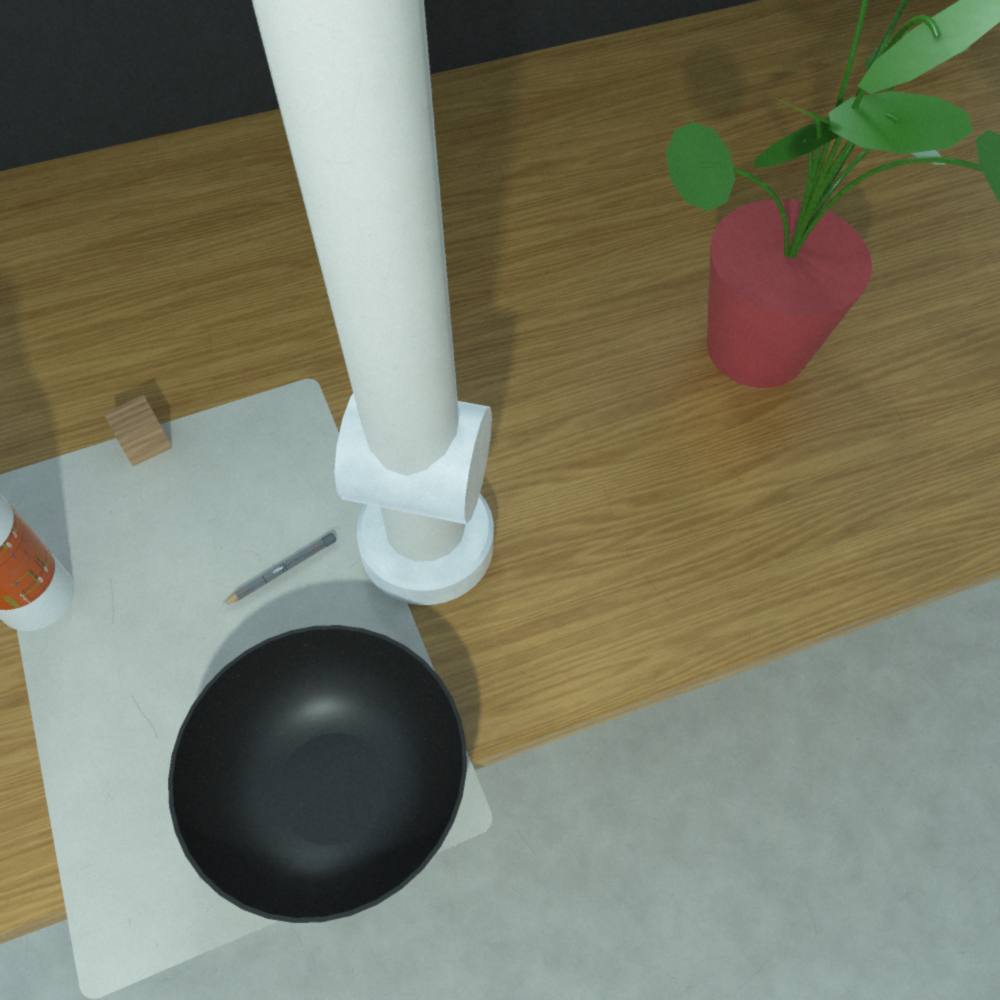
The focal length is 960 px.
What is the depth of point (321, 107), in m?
0.38
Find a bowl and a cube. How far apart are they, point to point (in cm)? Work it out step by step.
Bowl: at (317, 774), depth ~ 69.9 cm
Cube: at (137, 430), depth ~ 81.2 cm
Offset across the image ~ 31.1 cm
Depth offset = 81.2 - 69.9 = 11.3 cm
Distance = sqrt(offset across the image**2 + depth offset**2) = sqrt(31.1**2 + 11.3**2) = 33.1 cm
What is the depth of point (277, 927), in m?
1.38
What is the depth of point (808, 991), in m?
1.35
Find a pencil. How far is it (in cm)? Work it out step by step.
Location: (281, 568)
Opposite edges: (222, 605), (334, 536)
Size in pixels = sqrt((334 - 222)**2 + (605 - 536)**2) = 132 px
Actual size ~ 10.4 cm
Depth = focal length * actual size / size in pixels = 960 * 10.4 / 132 = 75.6 cm
